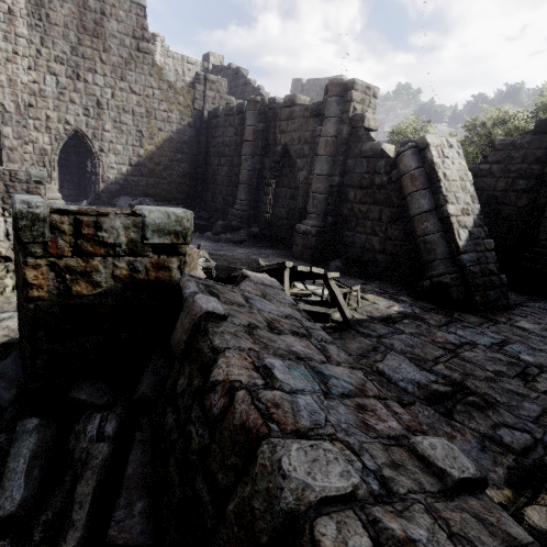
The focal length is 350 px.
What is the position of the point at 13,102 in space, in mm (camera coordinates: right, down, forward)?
(-10386, -6830, 13254)

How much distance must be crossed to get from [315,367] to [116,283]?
69.0 inches

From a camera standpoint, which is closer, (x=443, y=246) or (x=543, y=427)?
(x=543, y=427)

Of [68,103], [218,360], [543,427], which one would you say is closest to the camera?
[218,360]

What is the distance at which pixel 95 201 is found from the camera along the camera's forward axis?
16.7 m

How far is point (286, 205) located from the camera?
14799 millimetres

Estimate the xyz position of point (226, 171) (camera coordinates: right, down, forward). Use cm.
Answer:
(-241, -515, 1763)

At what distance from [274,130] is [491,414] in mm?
13031

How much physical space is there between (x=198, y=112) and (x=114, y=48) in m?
4.77

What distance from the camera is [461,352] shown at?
6363 mm

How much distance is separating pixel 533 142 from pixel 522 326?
25.0 ft

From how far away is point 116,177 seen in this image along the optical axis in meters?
16.9

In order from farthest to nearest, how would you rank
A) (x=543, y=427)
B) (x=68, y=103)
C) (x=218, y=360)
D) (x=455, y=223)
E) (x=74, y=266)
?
(x=68, y=103) → (x=455, y=223) → (x=543, y=427) → (x=74, y=266) → (x=218, y=360)

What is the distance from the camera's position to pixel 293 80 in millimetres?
37851

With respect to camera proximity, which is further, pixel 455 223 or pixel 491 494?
pixel 455 223

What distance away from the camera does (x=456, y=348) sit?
6470 millimetres

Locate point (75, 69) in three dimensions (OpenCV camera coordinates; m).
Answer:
(-8.69, -8.91, 14.71)

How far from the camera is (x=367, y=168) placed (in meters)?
11.4

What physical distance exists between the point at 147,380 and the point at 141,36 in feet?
60.8

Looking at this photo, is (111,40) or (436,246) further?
(111,40)

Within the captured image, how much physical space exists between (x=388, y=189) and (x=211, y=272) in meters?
6.05

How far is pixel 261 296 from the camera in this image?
3.33 m

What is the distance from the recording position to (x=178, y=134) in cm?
1828
